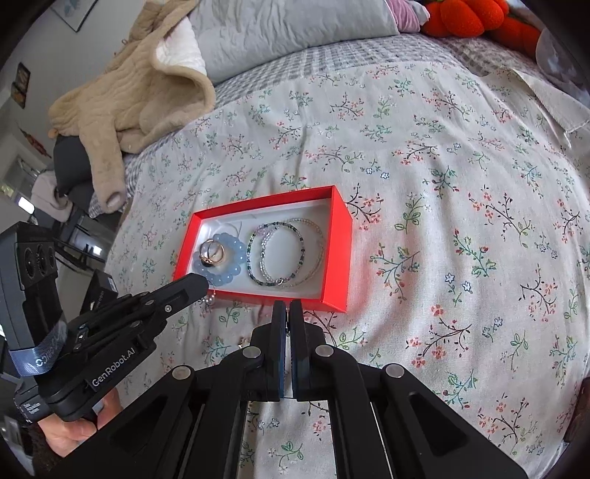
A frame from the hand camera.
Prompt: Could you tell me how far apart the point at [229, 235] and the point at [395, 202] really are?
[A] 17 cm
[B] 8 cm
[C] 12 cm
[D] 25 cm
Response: [A] 17 cm

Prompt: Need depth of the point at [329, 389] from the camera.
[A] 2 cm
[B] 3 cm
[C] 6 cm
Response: [C] 6 cm

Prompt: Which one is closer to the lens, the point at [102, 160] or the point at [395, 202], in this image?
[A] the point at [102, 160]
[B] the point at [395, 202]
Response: [B] the point at [395, 202]

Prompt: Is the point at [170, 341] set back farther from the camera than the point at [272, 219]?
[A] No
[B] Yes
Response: [B] Yes

